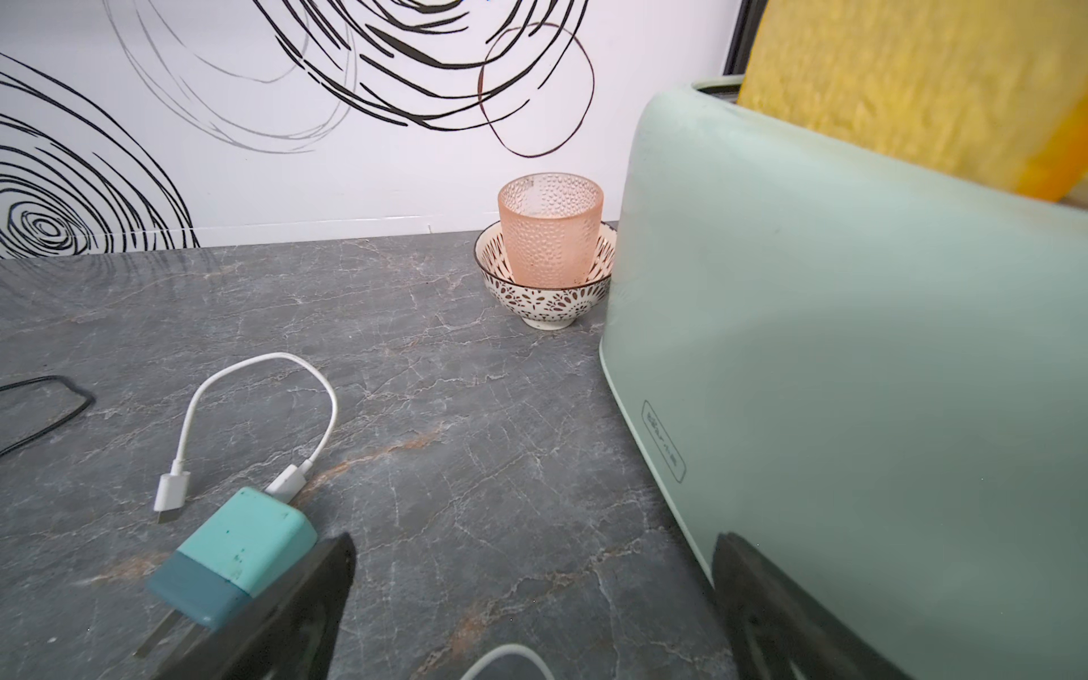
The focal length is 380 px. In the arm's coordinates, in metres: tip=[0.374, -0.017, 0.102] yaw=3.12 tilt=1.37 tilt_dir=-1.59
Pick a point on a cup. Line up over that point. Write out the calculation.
Cup: pixel (550, 247)
Where the gripper would land: (542, 670)
Gap right in the image ≈ 0.010 m
Gap up in the image ≈ 0.186 m
Image right, in the arm's axes = (cos(yaw), sin(yaw)) = (cos(3.12), sin(3.12)) = (-1.000, 0.022)
Image up, in the arm's axes = (-sin(yaw), cos(yaw)) = (-0.022, -1.000)
Move = gap right × image right + gap up × image up = 0.010 × (-1.000, 0.022) + 0.186 × (-0.022, -1.000) = (-0.014, -0.186) m
Goal = tip + move = (0.374, -0.017) + (-0.014, -0.186) = (0.360, -0.203) m
Distance to move = √((-0.014)² + (-0.186)²) = 0.187 m
Lined up before the move (within 0.02 m)? 0.187 ≥ 0.02, so no
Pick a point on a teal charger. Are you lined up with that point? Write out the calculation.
Teal charger: pixel (236, 547)
Where the gripper would land: (542, 670)
Gap right in the image ≈ -0.130 m
Gap up in the image ≈ 0.031 m
Image right, in the arm's axes = (cos(yaw), sin(yaw)) = (cos(3.12), sin(3.12)) = (-1.000, 0.022)
Image up, in the arm's axes = (-sin(yaw), cos(yaw)) = (-0.022, -1.000)
Move = gap right × image right + gap up × image up = -0.130 × (-1.000, 0.022) + 0.031 × (-0.022, -1.000) = (0.129, -0.034) m
Goal = tip + move = (0.374, -0.017) + (0.129, -0.034) = (0.503, -0.051) m
Distance to move = √(0.129² + (-0.034)²) = 0.133 m
Lined up (within 0.02 m)? 0.133 ≥ 0.02, so no
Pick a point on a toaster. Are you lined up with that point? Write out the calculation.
Toaster: pixel (853, 353)
Where the gripper would land: (542, 670)
Gap right in the image ≈ 0.078 m
Gap up in the image ≈ 0.027 m
Image right, in the arm's axes = (cos(yaw), sin(yaw)) = (cos(3.12), sin(3.12)) = (-1.000, 0.022)
Image up, in the arm's axes = (-sin(yaw), cos(yaw)) = (-0.022, -1.000)
Move = gap right × image right + gap up × image up = 0.078 × (-1.000, 0.022) + 0.027 × (-0.022, -1.000) = (-0.079, -0.025) m
Goal = tip + move = (0.374, -0.017) + (-0.079, -0.025) = (0.295, -0.042) m
Distance to move = √((-0.079)² + (-0.025)²) = 0.083 m
Lined up (within 0.02 m)? 0.083 ≥ 0.02, so no
